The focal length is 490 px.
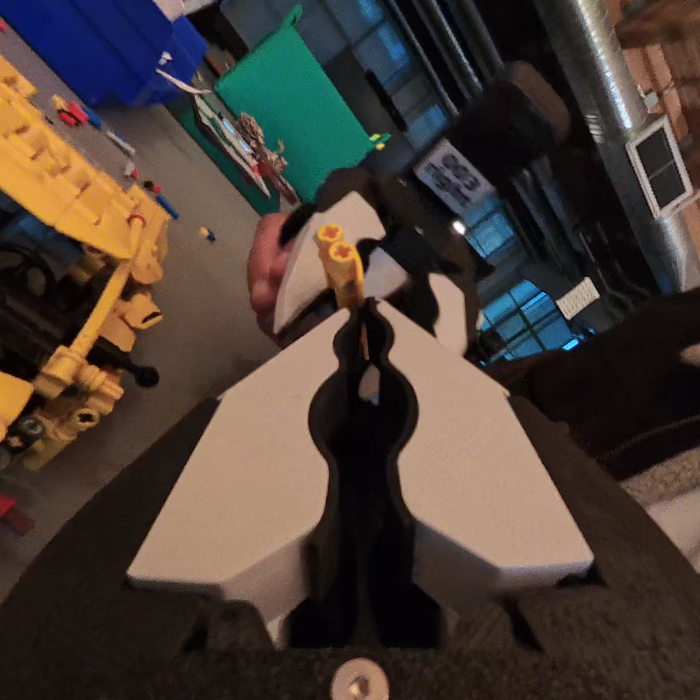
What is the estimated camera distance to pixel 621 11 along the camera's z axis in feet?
12.152

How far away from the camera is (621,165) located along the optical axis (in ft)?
12.351

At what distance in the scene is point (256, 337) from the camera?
41.9 centimetres

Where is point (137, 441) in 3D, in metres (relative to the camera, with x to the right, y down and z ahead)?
(-0.092, 0.040, 0.217)

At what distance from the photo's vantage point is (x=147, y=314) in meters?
0.204

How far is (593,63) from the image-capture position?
10.787 ft

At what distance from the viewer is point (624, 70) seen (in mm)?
3313

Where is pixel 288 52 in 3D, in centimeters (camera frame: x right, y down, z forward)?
(-15.8, -77.5, 127.4)

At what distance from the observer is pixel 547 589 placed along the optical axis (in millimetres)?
62

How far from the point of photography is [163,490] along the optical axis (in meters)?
0.078

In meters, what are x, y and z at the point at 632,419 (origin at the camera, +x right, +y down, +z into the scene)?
(0.214, 0.052, 0.358)

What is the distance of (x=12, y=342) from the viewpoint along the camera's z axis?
0.135 metres
